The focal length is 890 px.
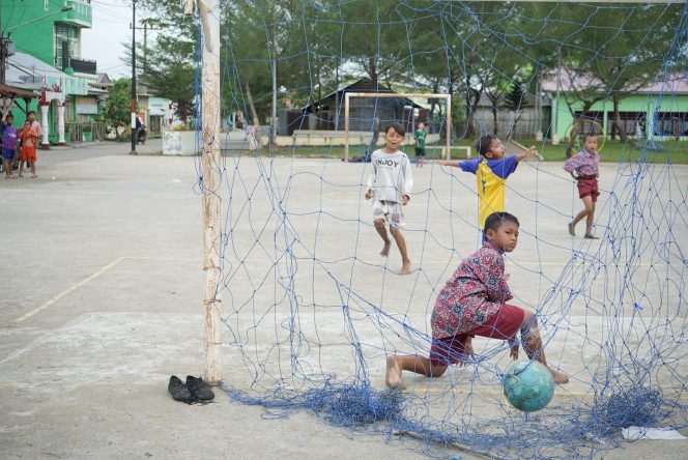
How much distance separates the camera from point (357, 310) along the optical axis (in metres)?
7.75

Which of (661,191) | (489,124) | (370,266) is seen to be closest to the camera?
(370,266)

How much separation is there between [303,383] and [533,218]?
10.5 m

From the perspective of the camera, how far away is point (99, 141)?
57.8 m

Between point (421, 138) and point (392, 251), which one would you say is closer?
point (392, 251)

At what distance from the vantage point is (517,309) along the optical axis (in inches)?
213

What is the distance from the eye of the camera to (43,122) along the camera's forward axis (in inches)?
1828

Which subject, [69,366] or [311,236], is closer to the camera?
[69,366]

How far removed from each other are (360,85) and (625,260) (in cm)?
4164

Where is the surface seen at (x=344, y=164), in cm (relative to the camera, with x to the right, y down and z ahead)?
(2, -248, 3366)

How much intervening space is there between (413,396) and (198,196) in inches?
545

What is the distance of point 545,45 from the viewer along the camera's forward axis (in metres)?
40.6

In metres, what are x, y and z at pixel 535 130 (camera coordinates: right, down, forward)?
(12.15, -6.36, 56.75)

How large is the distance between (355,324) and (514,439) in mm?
2688

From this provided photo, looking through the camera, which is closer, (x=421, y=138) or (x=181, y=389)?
(x=181, y=389)

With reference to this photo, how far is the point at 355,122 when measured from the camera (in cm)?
5072

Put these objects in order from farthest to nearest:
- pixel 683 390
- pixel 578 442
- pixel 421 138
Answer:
pixel 421 138 > pixel 683 390 > pixel 578 442

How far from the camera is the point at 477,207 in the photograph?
55.7ft

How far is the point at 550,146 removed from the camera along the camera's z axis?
4991 cm

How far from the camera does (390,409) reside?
503cm

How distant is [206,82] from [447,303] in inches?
79.4

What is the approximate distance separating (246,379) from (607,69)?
38799 mm

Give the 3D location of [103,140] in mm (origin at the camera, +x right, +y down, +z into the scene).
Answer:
(-16072, -5980, 59562)
